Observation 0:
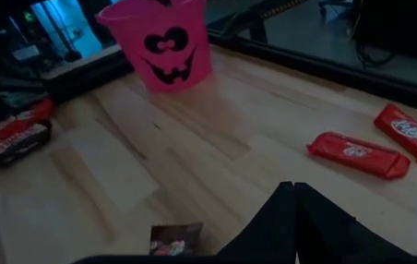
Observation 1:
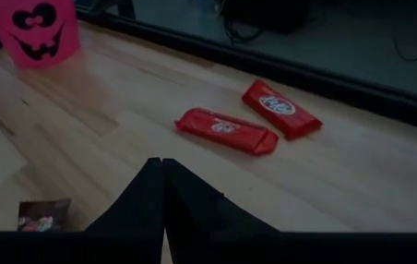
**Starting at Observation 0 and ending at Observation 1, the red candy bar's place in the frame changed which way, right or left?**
left

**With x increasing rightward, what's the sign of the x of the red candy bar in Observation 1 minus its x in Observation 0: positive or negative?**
negative

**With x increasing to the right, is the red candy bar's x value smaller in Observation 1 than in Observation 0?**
yes

